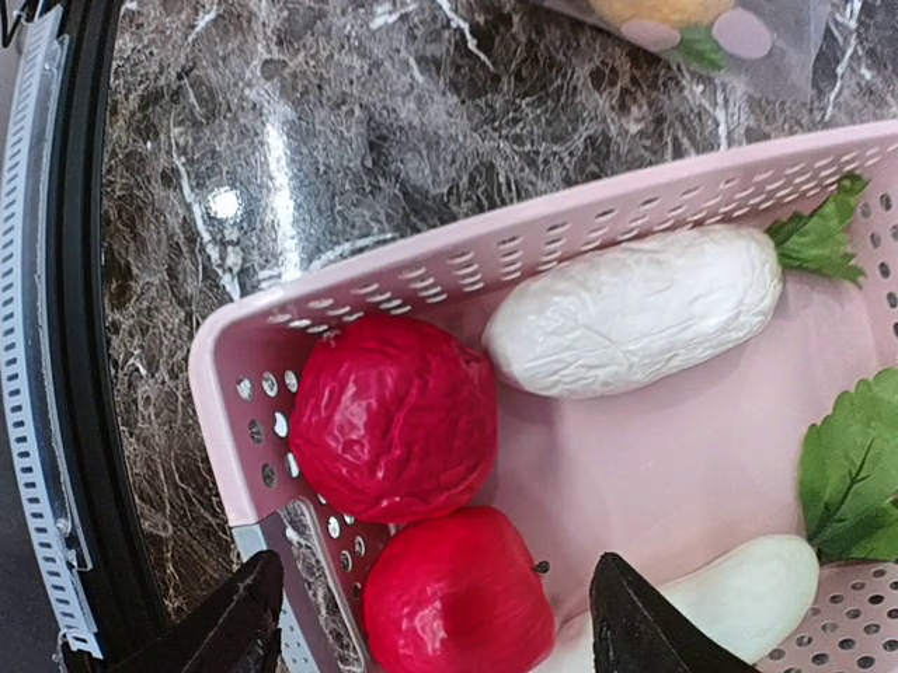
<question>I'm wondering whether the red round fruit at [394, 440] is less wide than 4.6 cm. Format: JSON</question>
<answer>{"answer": false}</answer>
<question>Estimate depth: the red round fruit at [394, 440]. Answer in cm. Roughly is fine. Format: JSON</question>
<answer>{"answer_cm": 14}</answer>
